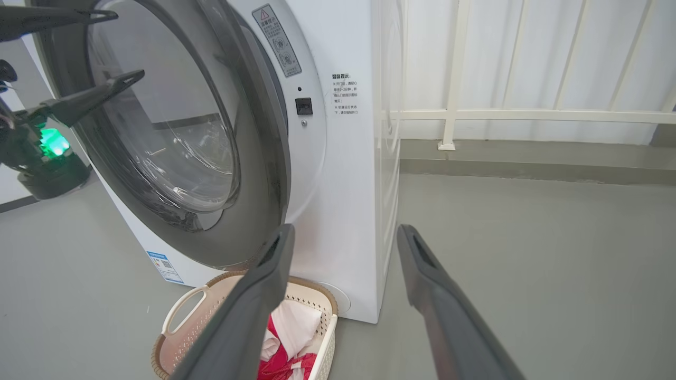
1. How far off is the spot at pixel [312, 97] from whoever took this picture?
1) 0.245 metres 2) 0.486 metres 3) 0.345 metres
3
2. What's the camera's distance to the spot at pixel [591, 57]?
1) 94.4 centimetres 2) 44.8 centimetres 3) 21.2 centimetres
1
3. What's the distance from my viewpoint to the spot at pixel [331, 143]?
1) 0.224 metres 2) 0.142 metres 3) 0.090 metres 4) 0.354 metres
4
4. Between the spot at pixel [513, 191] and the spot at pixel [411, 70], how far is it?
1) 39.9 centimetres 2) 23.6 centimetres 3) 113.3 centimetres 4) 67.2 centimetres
4
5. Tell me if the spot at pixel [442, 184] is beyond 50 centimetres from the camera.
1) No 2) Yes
2
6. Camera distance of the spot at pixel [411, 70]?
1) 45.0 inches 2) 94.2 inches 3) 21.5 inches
1
